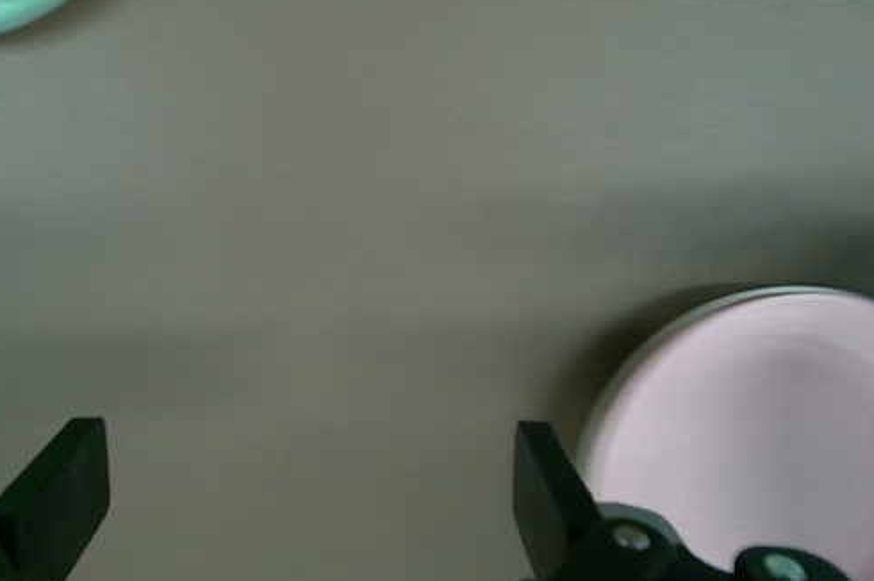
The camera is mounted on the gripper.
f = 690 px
Q1. How far does the arm still need to advance before the fingertips are even with the pink plate at (776, 442)?
A1. 16.9 centimeters.

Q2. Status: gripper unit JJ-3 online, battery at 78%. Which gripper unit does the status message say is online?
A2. The gripper unit online is JJ-3.

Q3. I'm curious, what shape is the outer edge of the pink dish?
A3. Round, like a circle

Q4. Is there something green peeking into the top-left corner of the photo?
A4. Yes, a bit of something green shows in the top-left corner.

Q5. teleop check: sideways distance from claw to the pink plate at (776, 442)?
A5. 21.9 centimeters to the right.

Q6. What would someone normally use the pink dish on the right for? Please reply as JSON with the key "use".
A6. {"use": "holding or serving food"}

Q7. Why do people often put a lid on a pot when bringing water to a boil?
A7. To trap heat so it boils faster

